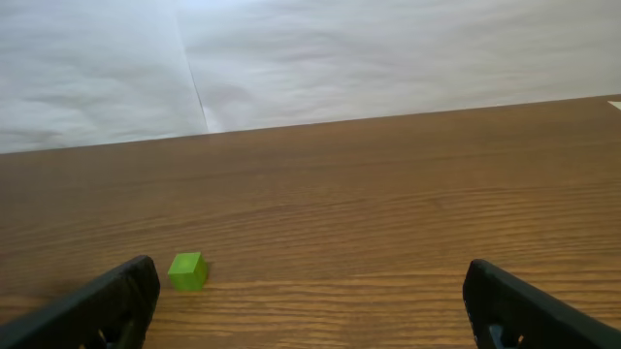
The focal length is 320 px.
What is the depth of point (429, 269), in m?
0.31
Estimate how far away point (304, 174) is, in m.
0.49
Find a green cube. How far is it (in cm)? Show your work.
Position in the image: (188, 270)
Opposite edges: (168, 271), (208, 271)
Size in the image = 208 − 168 = 40 px
Physical size ≈ 3.9 cm
Distance from the camera = focal length × physical size ÷ size in the image = 320 × 3.9 ÷ 40 = 31.2 cm
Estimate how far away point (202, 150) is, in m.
0.60
